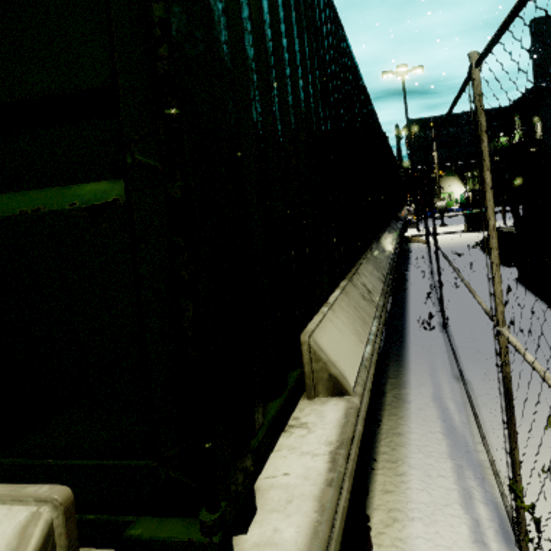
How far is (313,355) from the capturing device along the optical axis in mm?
1898

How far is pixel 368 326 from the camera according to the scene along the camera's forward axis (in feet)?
8.87

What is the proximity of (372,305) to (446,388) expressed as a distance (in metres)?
2.88

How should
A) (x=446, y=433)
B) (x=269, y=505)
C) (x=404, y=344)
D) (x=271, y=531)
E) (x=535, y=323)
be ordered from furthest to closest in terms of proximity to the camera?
1. (x=535, y=323)
2. (x=404, y=344)
3. (x=446, y=433)
4. (x=269, y=505)
5. (x=271, y=531)

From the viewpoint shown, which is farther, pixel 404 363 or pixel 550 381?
pixel 404 363

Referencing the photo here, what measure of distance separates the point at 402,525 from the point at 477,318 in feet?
19.6

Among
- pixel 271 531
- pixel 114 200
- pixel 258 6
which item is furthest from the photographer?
pixel 258 6

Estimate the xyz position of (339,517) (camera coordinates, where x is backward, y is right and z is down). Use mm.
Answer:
(-1377, 187, 654)

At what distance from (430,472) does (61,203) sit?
3.66m

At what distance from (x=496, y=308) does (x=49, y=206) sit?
7.97 ft

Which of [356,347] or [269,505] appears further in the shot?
[356,347]

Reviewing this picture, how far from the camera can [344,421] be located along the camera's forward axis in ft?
5.54

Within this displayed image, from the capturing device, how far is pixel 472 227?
25136mm

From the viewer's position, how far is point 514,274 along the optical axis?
39.9 feet

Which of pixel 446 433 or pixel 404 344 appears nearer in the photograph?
pixel 446 433

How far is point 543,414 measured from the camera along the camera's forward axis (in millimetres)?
4756

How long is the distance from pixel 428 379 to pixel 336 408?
4.32 metres

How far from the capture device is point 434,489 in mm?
3642

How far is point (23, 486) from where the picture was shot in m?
1.05

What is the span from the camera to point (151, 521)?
1.16 meters

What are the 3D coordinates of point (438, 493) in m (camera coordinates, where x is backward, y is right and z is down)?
(-3.58, 1.23, 1.58)

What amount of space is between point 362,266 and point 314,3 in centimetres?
204

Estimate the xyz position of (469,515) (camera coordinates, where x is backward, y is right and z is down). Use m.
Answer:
(-3.33, 1.35, 1.62)
